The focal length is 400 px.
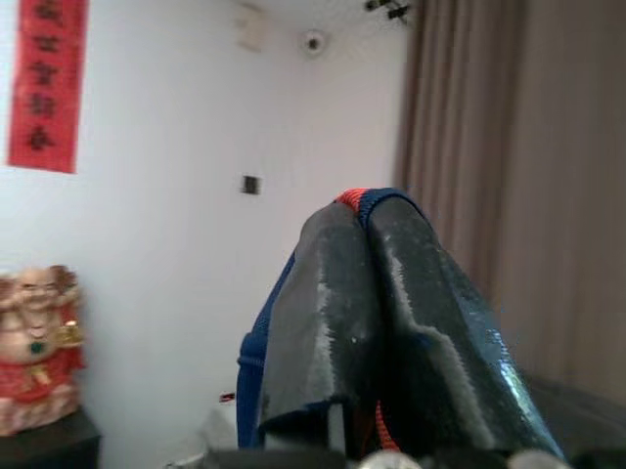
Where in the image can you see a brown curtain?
(529, 175)

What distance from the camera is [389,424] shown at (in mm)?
73

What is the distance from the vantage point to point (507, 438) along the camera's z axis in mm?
62

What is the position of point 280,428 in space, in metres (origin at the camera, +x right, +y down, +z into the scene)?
(-0.006, 0.036, 0.071)

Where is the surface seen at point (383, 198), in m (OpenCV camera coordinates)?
(0.015, -0.006, 0.084)

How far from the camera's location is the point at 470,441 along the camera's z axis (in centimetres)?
6.3

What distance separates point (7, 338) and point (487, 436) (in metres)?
1.316

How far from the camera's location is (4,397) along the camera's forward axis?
1016 millimetres

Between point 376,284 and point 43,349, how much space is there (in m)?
1.300

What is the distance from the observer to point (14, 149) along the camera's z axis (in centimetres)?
111.4

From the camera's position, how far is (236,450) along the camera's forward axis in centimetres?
6.2

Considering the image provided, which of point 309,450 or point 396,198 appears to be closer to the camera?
point 309,450

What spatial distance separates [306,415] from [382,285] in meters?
0.026

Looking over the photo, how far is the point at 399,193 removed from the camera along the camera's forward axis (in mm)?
88

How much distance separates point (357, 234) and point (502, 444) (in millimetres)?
41

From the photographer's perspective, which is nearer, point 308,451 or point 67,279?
point 308,451

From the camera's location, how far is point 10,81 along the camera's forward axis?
1103 millimetres
